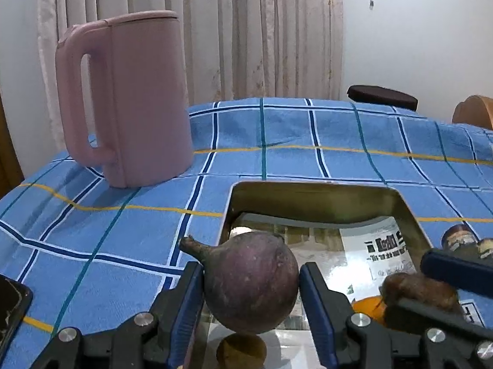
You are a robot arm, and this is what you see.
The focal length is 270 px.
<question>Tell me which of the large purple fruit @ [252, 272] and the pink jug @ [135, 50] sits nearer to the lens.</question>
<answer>the large purple fruit</answer>
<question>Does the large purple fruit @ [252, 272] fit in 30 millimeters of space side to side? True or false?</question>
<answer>false</answer>
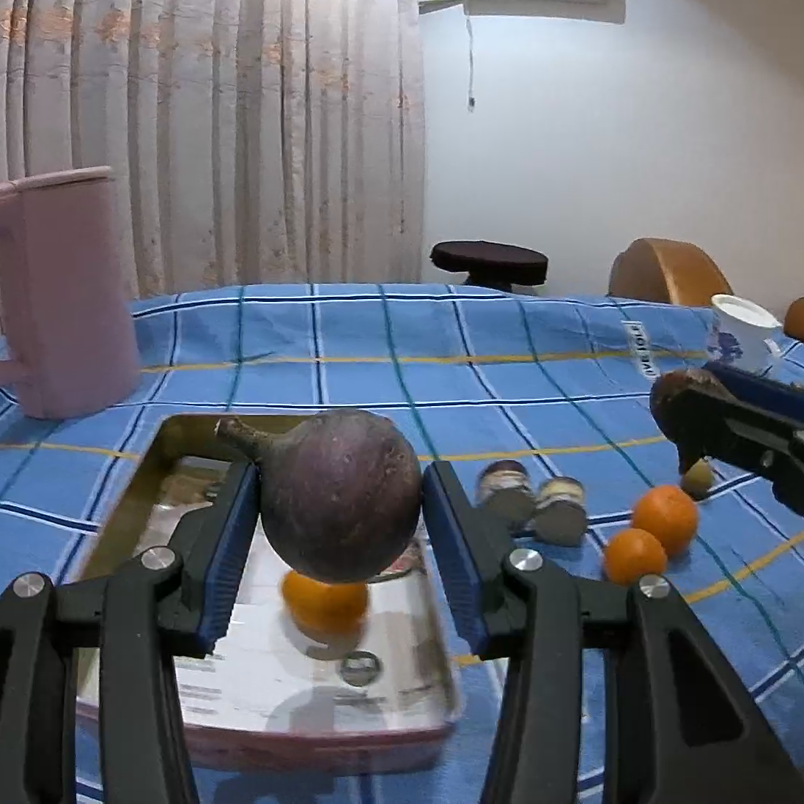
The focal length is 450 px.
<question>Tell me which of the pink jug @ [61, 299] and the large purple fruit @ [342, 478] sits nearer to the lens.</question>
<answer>the large purple fruit</answer>
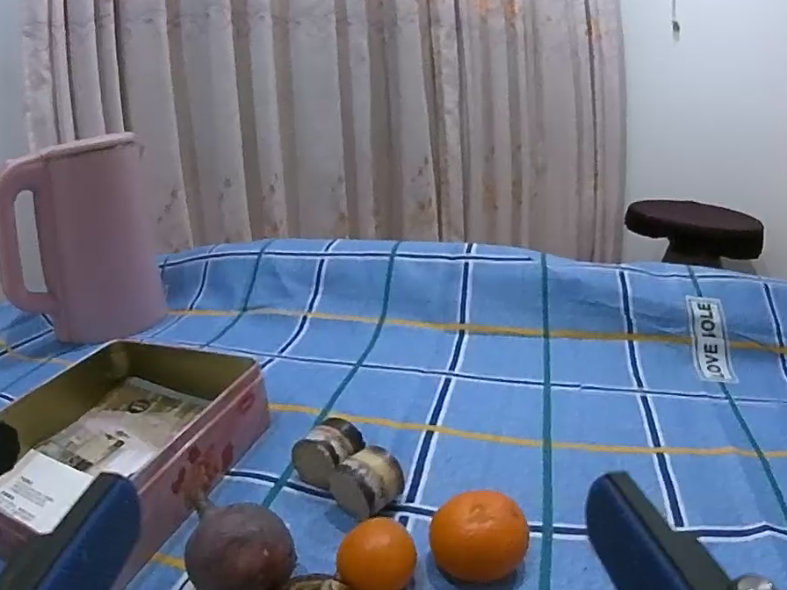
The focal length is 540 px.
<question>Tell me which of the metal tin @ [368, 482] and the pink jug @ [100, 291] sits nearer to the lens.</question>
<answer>the metal tin</answer>
